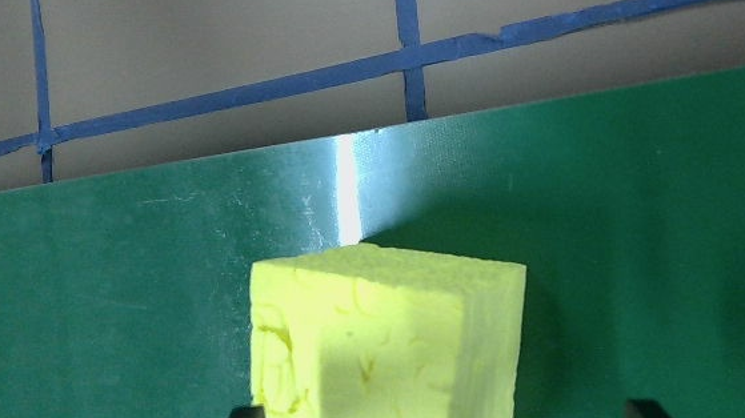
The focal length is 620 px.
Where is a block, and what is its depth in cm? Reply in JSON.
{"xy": [384, 349], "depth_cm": 14.8}
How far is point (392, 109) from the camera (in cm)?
28.0
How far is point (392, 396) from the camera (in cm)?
14.7
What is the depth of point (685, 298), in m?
0.169
